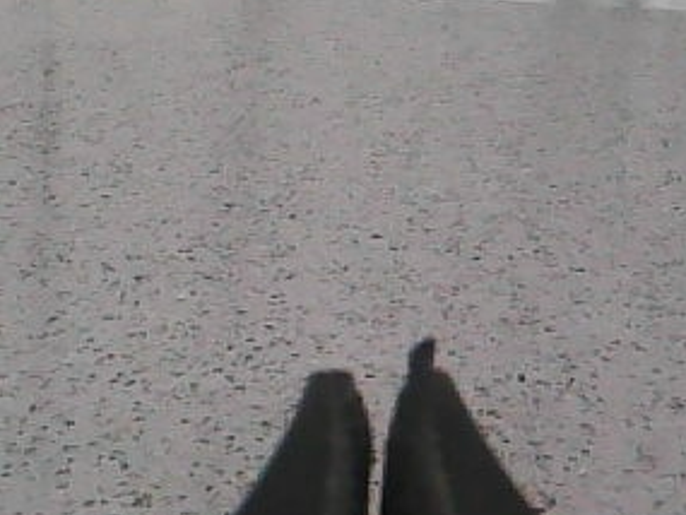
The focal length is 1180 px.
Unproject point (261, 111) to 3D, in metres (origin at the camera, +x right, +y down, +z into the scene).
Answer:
(-0.031, -0.055, 0.444)

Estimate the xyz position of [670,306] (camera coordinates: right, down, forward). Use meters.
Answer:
(0.091, 0.014, 0.331)

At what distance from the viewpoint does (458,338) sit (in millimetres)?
312

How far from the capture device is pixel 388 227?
0.364 m

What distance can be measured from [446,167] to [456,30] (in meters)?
0.159

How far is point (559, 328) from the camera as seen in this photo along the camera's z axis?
318 mm

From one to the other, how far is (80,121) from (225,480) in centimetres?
20.3

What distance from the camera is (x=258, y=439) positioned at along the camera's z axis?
10.71 inches

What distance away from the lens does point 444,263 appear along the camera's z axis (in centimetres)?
34.7

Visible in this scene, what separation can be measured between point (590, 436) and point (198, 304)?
0.354 ft

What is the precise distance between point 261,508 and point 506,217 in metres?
0.295

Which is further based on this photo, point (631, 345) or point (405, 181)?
point (405, 181)

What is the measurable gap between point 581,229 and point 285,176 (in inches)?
3.87

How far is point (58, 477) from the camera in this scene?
0.848 ft

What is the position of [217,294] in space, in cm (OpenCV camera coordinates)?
(-3.4, 1.0, 32.5)

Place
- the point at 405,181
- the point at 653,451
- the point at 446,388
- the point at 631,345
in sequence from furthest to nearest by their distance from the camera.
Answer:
the point at 405,181 → the point at 631,345 → the point at 653,451 → the point at 446,388

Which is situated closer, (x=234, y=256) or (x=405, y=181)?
(x=234, y=256)

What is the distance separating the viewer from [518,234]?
0.366m

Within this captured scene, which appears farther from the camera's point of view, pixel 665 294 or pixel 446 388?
pixel 665 294

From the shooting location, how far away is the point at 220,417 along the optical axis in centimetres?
27.8

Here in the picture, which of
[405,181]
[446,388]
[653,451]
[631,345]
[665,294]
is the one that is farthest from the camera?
[405,181]

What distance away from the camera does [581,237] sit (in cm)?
36.7

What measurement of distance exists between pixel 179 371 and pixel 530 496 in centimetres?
8.9
